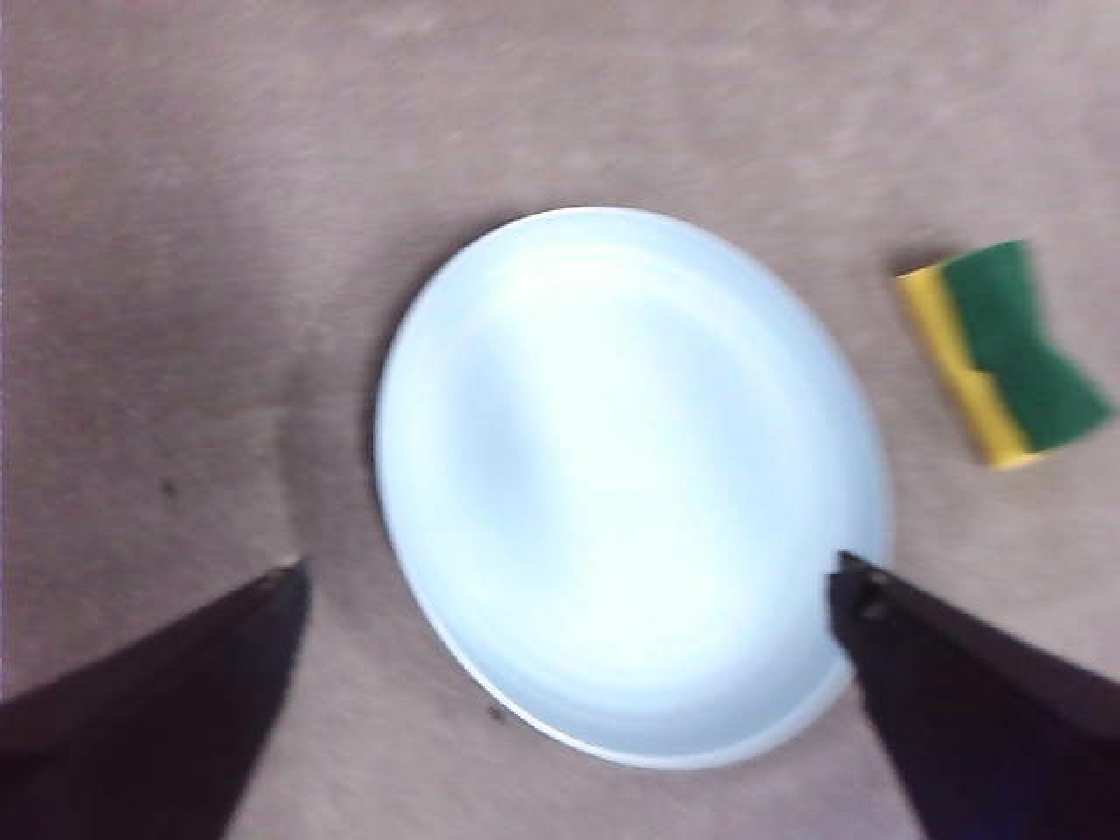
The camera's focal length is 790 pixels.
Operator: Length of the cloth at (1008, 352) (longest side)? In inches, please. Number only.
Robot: 3.9
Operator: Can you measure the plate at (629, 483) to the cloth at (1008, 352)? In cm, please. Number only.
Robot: 19.6
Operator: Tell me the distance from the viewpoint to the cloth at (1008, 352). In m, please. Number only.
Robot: 0.366
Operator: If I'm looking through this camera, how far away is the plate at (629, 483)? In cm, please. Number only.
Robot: 30.5
